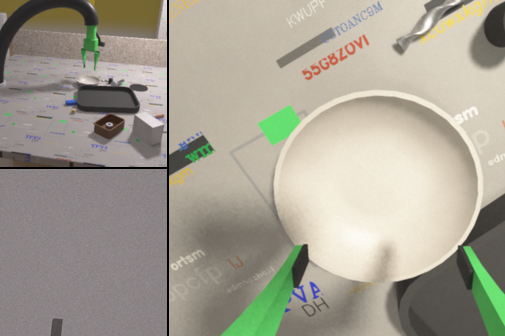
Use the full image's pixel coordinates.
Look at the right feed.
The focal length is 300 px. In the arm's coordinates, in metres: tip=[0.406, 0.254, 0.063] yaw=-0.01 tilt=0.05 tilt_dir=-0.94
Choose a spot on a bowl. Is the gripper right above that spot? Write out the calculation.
Bowl: pixel (378, 186)
Going straight down, the gripper lands at: (379, 180)
Error right in the picture ≈ -0.001 m
Error up in the picture ≈ -0.005 m
Picture right, in the arm's axes = (cos(yaw), sin(yaw)) = (cos(-0.01), sin(-0.01)) = (1.000, -0.010)
Picture up, in the arm's axes = (-sin(yaw), cos(yaw)) = (0.010, 1.000)
Move = error right · picture right + error up · picture up = -0.001 · (1.000, -0.010) + (-0.005) · (0.010, 1.000) = (-0.001, -0.005) m
New position = tip + move = (0.406, 0.254) + (-0.001, -0.005) = (0.405, 0.249) m
Distance to move = √((-0.001)² + (-0.005)²) = 0.005 m
Lined up (within 0.02 m)? 0.005 < 0.02, so yes
